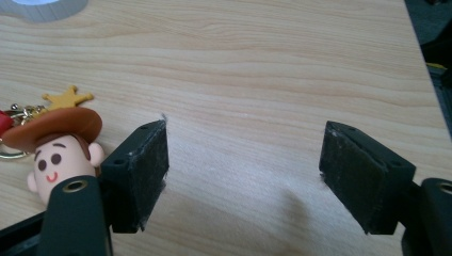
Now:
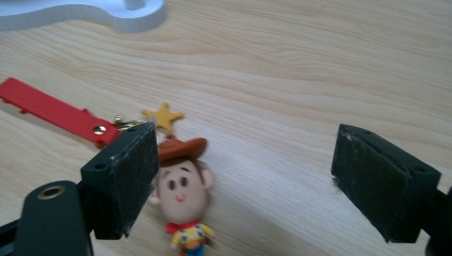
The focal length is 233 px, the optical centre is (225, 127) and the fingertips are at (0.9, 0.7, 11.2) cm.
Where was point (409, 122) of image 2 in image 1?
[336, 78]
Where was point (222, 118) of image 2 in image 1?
[136, 95]
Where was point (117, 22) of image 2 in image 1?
[27, 11]
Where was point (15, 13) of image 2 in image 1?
out of view
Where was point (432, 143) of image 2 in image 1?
[358, 95]
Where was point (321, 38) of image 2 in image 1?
[249, 11]
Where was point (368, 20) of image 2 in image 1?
out of view
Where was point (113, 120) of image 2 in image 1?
[8, 109]
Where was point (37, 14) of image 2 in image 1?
out of view
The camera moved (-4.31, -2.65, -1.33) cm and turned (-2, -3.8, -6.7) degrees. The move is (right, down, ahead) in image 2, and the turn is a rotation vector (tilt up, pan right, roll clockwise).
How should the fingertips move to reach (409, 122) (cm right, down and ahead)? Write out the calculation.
In image 1: (336, 78)
Lens distortion: small
With the camera's turn undone = (336, 78) rotated by (2, 3.8, 6.7) degrees = (362, 82)
Disparity in x = 362 - 409 = -47 px
Pixels from centre = 362 - 225 = 137 px
Depth = (focal length * move right - pixels from centre * move ahead) / disparity = (233 * (-4.31) - 137 * (-1.33)) / (-47) = (-1004.23 - (-182.21)) / (-47) = -822.02 / (-47) = 17.5 cm
Right of the camera: about 14.1 cm
Down from the camera: about -0.4 cm
From the fingertips = (right, down, depth) - fingertips = (14.1, -0.4, 17.5) - (0.9, 0.7, 11.2) = (13.2, -1.1, 6.3) cm
Between the fingers? no
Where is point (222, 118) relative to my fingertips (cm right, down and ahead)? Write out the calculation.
In image 1: (136, 95)
Lens distortion: small
With the camera's turn undone = (136, 95) rotated by (2, 3.8, 6.7) degrees = (157, 78)
Disparity in x = 157 - 222 = -65 px
Pixels from centre = 157 - 225 = -68 px
Depth = (focal length * move right - pixels from centre * move ahead) / disparity = (233 * (-4.31) - (-68) * (-1.33)) / (-65) = (-1004.23 - 90.44) / (-65) = -1094.67 / (-65) = 16.8 cm
Right of the camera = (x - centre x) * depth / focal length = (222 - 225) * 16.8 / 233 = -0.2 cm
Down from the camera = (y - centre y) * depth / focal length = (118 - 127) * 16.8 / 233 = -0.6 cm
From the fingertips = (right, down, depth) - fingertips = (-0.2, -0.6, 16.8) - (0.9, 0.7, 11.2) = (-1.1, -1.3, 5.6) cm
Between the fingers? no
